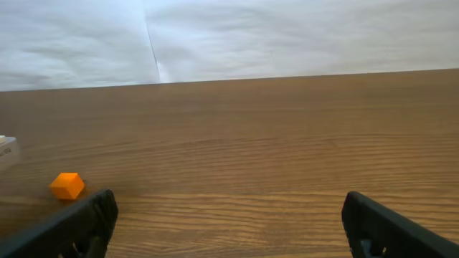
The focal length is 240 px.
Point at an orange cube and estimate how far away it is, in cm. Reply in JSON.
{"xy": [67, 185], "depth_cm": 32.3}
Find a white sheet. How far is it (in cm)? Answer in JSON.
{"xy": [75, 45], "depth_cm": 60.5}
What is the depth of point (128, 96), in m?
0.594
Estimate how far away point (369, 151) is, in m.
0.365
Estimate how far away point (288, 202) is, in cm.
30.0
